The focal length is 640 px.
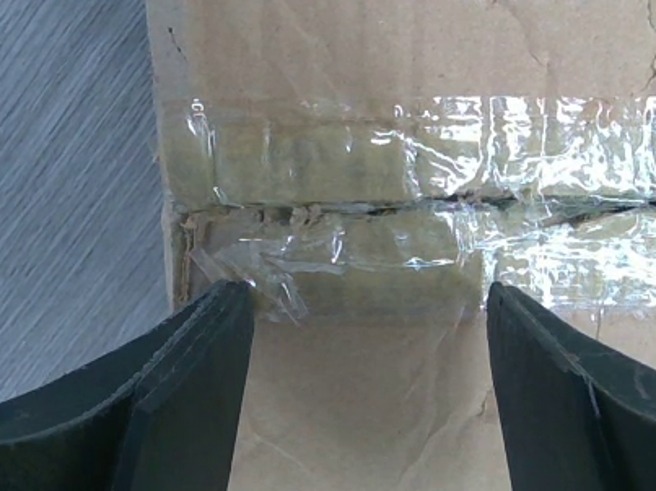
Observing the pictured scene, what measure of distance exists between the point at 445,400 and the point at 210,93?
3.58 inches

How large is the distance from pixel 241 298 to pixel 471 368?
0.191 feet

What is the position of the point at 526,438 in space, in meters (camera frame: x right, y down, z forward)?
(0.035, 0.034, 0.112)

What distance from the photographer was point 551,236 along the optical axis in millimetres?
147

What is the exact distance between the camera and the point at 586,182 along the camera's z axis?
14.2 centimetres

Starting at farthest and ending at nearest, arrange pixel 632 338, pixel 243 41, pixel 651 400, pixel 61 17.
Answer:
pixel 61 17
pixel 632 338
pixel 243 41
pixel 651 400

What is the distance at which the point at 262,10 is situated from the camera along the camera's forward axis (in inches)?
5.25

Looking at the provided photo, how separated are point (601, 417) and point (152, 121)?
20.5cm

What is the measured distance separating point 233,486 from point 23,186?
0.151 metres

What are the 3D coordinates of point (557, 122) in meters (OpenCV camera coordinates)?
(0.051, -0.028, 0.138)

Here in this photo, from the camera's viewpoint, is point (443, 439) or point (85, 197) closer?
point (443, 439)

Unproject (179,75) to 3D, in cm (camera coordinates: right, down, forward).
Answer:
(-3.1, -3.6, 13.6)

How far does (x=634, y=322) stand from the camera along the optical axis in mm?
153

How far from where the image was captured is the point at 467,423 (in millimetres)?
159

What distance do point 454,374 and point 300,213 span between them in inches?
2.15

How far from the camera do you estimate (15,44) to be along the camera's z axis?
0.776 feet

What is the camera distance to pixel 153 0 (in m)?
0.133

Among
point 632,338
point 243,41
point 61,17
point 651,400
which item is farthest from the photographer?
point 61,17

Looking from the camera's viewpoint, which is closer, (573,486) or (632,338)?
(573,486)

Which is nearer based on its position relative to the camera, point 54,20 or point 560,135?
point 560,135

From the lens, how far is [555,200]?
0.145m

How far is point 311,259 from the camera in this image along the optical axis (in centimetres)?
14.6

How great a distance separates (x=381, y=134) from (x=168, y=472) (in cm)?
8.0
